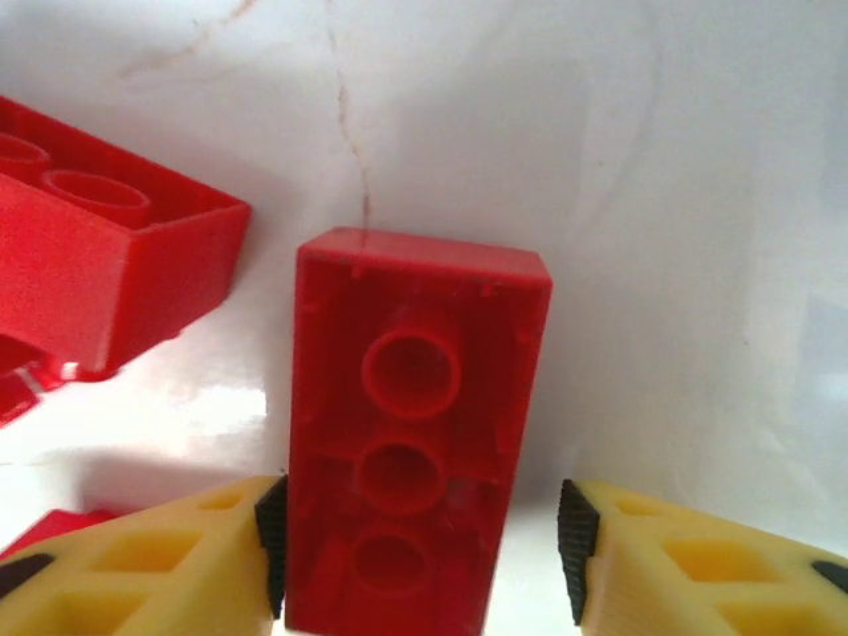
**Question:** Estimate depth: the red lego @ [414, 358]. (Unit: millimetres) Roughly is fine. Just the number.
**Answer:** 80

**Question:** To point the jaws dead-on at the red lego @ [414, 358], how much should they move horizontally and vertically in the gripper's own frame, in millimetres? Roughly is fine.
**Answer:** 2 left / 31 up

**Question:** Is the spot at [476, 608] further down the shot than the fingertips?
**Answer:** yes

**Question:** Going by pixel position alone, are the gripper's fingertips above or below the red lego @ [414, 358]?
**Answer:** below

